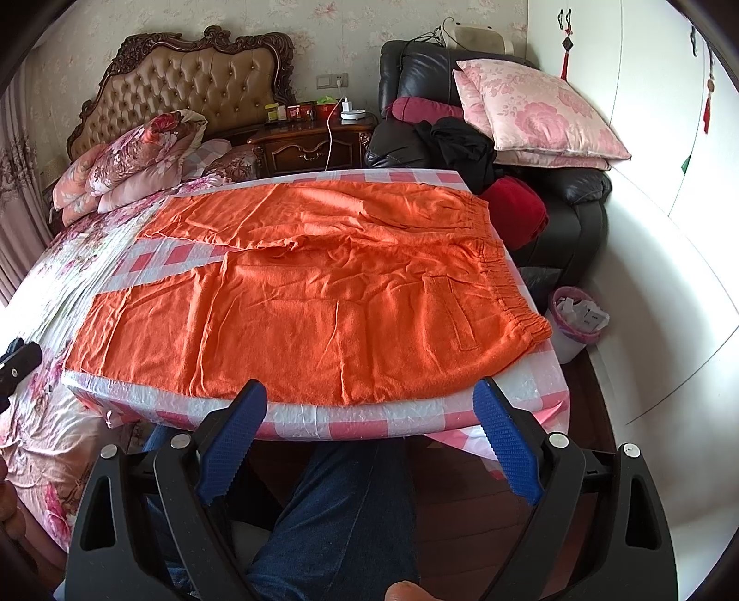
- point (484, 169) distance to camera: 73 cm
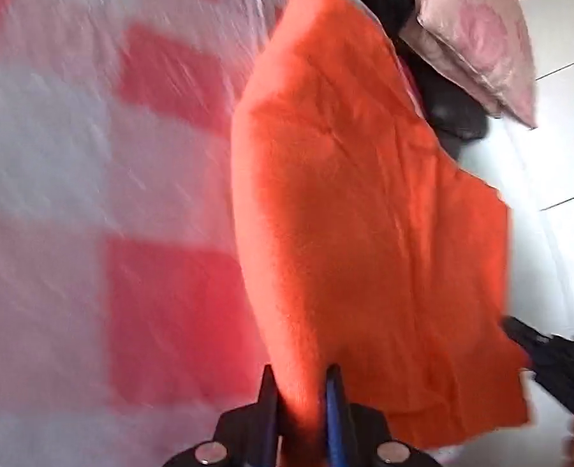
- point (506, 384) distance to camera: 26 cm
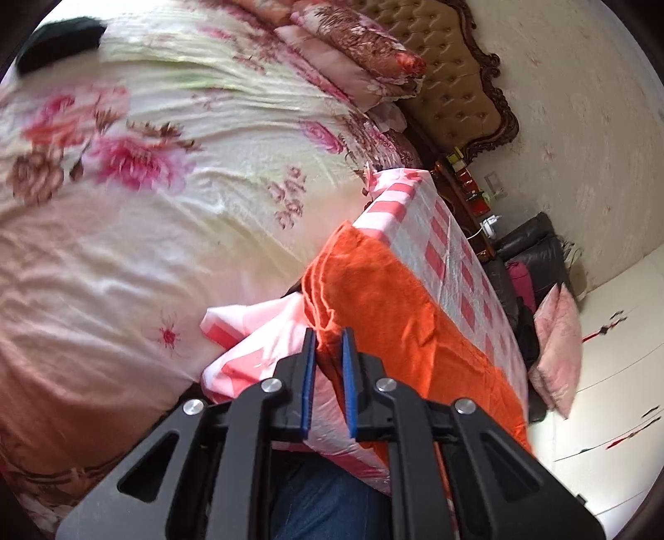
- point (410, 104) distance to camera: 124 cm
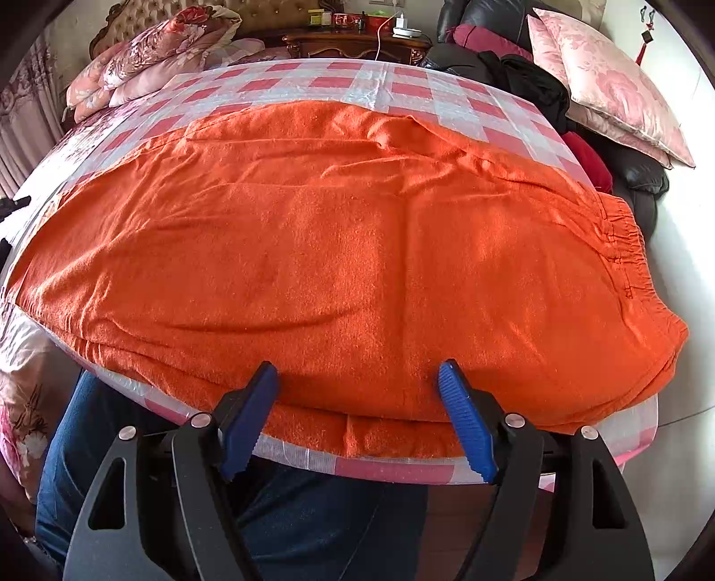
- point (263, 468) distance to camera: 22 cm
